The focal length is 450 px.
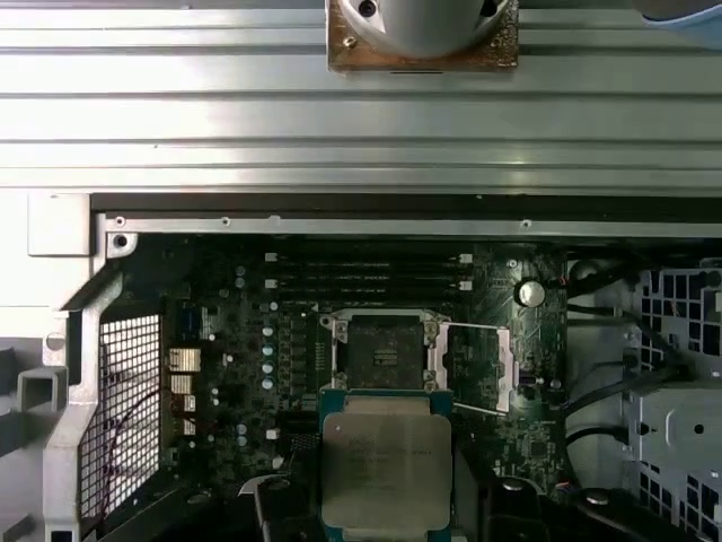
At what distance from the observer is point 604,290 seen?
1.200ft

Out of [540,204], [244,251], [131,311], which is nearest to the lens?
[540,204]

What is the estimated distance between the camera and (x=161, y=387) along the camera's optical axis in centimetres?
32.0

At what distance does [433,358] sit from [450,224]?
0.166 meters

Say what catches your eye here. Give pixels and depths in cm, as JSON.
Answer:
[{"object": "green motherboard", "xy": [249, 340], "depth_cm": 35.3}, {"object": "cpu", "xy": [386, 465], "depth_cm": 14.8}]

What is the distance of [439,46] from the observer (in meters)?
0.351

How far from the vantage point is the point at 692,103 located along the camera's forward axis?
371 millimetres

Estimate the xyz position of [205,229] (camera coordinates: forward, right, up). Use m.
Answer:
(0.206, -0.070, 0.021)

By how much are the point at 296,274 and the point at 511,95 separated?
234 mm

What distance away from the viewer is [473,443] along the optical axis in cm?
14.4

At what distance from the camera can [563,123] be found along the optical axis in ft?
1.223

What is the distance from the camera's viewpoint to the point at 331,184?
0.376 m

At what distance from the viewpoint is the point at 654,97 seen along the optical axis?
0.372 m

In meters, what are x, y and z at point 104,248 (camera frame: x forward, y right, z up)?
(0.208, -0.119, 0.013)

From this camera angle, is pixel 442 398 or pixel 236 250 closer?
pixel 442 398

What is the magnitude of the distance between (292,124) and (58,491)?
0.974 ft

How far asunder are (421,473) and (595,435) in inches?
11.15

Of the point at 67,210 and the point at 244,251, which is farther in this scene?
the point at 244,251
